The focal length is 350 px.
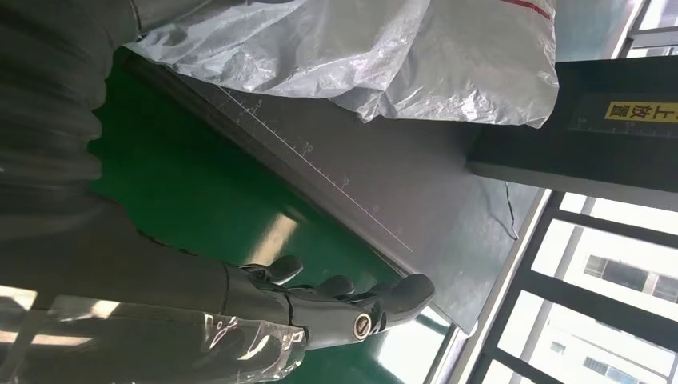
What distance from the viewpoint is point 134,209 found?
209 millimetres

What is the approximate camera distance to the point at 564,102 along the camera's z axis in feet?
1.202

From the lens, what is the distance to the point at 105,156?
0.190 meters

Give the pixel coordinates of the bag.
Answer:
[384,56]
